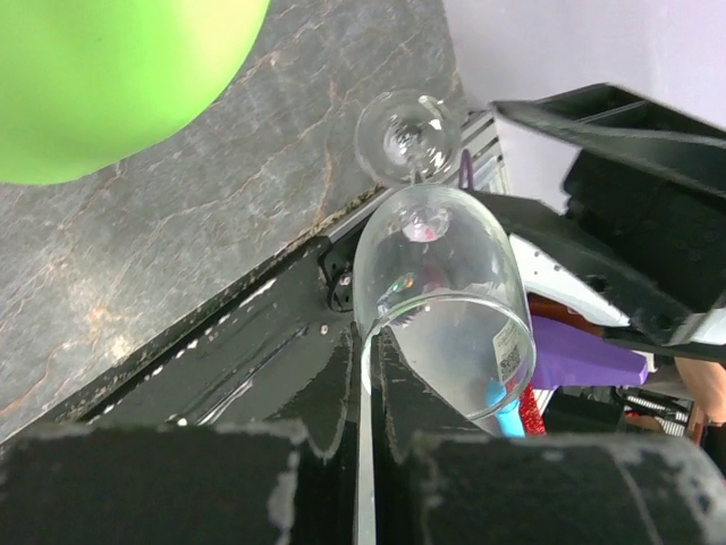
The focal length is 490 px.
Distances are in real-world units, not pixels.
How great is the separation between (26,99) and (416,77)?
536mm

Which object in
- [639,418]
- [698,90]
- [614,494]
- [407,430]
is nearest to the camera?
[614,494]

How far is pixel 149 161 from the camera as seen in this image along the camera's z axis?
0.361 metres

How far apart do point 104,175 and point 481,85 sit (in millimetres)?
551

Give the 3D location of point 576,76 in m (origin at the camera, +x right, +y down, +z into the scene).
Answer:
(0.280, -0.256, 0.634)

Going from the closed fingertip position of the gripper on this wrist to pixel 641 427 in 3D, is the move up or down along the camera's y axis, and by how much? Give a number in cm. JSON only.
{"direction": "down", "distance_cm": 103.4}

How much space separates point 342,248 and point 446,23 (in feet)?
1.132

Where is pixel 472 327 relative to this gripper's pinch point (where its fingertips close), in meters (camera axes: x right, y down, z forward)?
(0.033, -0.002, 0.005)

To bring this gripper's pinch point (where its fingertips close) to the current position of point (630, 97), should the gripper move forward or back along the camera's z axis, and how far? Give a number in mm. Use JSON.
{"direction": "forward", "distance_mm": 86}

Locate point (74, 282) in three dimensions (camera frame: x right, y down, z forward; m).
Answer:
(-0.192, 0.006, 0.330)

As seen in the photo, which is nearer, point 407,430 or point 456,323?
point 407,430

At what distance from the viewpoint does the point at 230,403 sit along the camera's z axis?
423mm

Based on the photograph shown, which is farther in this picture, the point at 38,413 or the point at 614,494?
the point at 38,413

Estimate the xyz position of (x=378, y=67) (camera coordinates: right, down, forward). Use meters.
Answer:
(0.017, -0.225, 0.539)

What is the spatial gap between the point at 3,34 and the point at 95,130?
0.088ft

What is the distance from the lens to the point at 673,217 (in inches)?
8.71

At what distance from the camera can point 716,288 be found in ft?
0.683

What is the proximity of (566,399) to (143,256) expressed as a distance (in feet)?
10.682

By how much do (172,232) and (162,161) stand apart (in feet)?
0.173

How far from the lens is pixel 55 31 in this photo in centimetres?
10.2

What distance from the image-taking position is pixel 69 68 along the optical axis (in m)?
0.108

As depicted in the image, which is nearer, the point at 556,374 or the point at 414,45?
the point at 414,45

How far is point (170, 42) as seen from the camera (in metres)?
0.112

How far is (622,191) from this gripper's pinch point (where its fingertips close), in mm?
168

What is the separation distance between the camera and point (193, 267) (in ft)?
1.288

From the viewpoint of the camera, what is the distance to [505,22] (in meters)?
0.647

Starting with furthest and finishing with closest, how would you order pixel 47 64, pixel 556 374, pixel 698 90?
pixel 556 374 > pixel 698 90 > pixel 47 64
